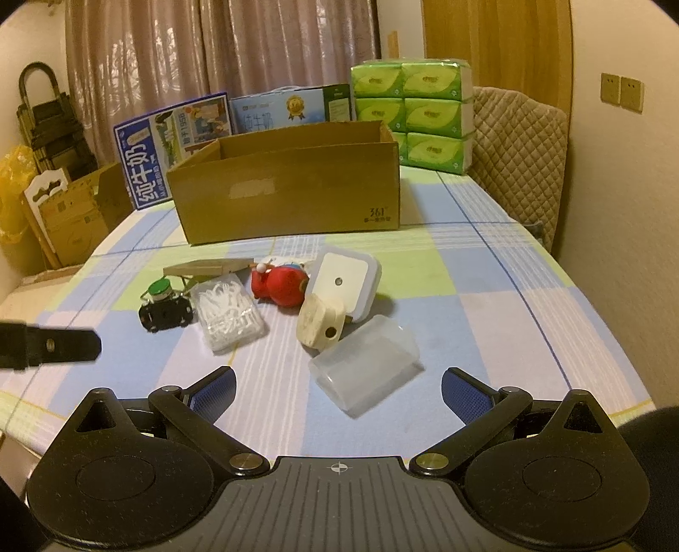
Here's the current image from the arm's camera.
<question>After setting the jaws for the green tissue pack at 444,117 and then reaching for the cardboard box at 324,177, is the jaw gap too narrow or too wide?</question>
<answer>too narrow</answer>
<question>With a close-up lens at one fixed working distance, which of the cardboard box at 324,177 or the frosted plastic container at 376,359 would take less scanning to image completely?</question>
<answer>the frosted plastic container</answer>
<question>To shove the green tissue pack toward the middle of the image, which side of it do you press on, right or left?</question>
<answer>right</answer>
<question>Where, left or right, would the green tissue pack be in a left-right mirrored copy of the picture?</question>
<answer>left</answer>
